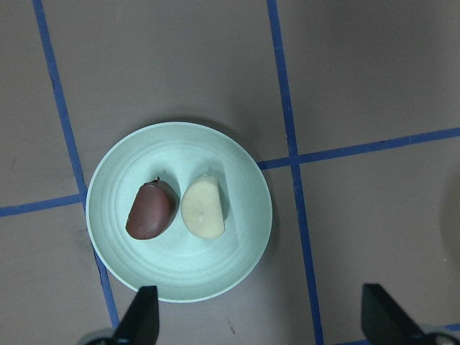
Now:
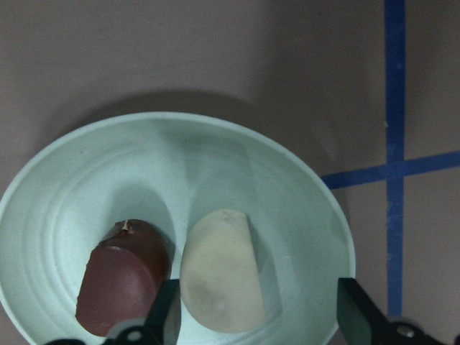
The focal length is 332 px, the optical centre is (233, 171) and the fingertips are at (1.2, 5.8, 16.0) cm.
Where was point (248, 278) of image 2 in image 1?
[215, 204]
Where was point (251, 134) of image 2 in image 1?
[218, 133]
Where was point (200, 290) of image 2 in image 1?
[190, 209]
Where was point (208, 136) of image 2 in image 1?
[199, 137]
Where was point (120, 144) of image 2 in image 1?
[157, 140]
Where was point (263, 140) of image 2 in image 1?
[224, 136]
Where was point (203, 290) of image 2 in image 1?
[191, 209]
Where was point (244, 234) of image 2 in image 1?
[214, 185]
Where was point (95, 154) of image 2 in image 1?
[144, 145]
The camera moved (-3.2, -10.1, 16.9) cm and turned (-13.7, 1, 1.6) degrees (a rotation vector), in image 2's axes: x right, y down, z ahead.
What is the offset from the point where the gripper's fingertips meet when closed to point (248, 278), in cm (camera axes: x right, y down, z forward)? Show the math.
Same point in image 1: (215, 204)
Lens distortion: small
Corrected for the turn = (215, 204) rotated by (13.7, -1, -1.6) degrees = (209, 125)
Parallax in y = 125 - 278 = -153 px
Pixels from centre = 125 - 171 = -46 px
Depth = (focal length * move down - pixels from centre * move ahead) / parallax = (332 * (-10.1) - (-46) * 16.9) / (-153) = (-3353.2 - (-777.4)) / (-153) = -2575.8 / (-153) = 16.8 cm
Right of the camera = (x - centre x) * depth / focal length = (248 - 233) * 16.8 / 332 = 0.8 cm
Down from the camera = (y - centre y) * depth / focal length = (278 - 171) * 16.8 / 332 = 5.4 cm
From the fingertips = (right, down, depth) - fingertips = (0.8, 5.4, 16.8) - (1.2, 5.8, 16.0) = (-0.4, -0.4, 0.8) cm
Would closing now pinch that exact spot? maybe
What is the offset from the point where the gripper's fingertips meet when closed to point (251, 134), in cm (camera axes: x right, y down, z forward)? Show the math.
Same point in image 1: (218, 133)
Lens distortion: small
Corrected for the turn = (218, 133) rotated by (13.7, -1, -1.6) degrees = (209, 49)
Parallax in y = 49 - 134 = -85 px
Pixels from centre = 49 - 171 = -122 px
Depth = (focal length * move down - pixels from centre * move ahead) / parallax = (332 * (-10.1) - (-122) * 16.9) / (-85) = (-3353.2 - (-2061.8)) / (-85) = -1291.4 / (-85) = 15.2 cm
Right of the camera = (x - centre x) * depth / focal length = (251 - 233) * 15.2 / 332 = 0.8 cm
Down from the camera = (y - centre y) * depth / focal length = (134 - 171) * 15.2 / 332 = -1.7 cm
From the fingertips = (right, down, depth) - fingertips = (0.8, -1.7, 15.2) - (1.2, 5.8, 16.0) = (-0.4, -7.5, -0.8) cm
Would closing now pinch that exact spot? no
